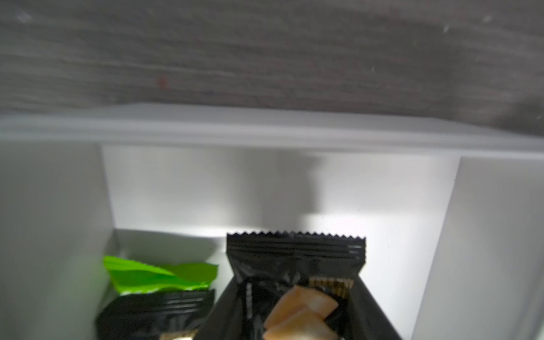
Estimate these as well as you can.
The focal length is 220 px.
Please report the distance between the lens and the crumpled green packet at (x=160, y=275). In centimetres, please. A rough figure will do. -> The camera is 11 centimetres from the crumpled green packet at (x=160, y=275).
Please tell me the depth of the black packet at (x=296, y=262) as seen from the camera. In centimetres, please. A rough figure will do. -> The camera is 7 centimetres from the black packet at (x=296, y=262).
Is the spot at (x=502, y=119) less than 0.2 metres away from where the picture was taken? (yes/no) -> Yes.
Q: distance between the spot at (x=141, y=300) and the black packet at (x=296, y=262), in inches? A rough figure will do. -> Just about 3 inches.
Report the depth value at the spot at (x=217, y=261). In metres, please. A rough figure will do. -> Its depth is about 0.12 metres.
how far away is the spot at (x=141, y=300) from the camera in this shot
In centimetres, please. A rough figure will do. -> Somewhere near 10 centimetres.
